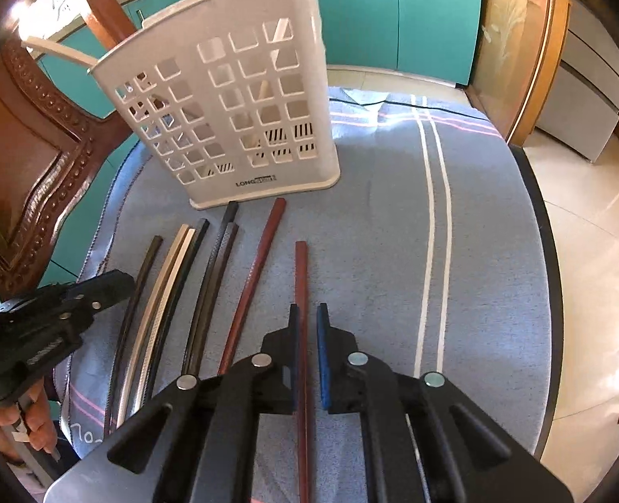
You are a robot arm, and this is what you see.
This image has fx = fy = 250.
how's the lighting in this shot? bright, with glare at the top left
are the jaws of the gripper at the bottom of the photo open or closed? they're open, with a gap between them.
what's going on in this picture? black grippers are reaching over a table covered in blue-grey cloth, where several chopsticks are laid out near a pale slotted basket.
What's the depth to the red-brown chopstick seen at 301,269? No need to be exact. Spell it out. Fifteen centimetres
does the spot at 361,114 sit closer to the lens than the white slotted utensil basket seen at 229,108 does Nope
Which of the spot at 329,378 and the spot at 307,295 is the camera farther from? The spot at 307,295
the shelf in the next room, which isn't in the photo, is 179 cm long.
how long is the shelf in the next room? 179 cm
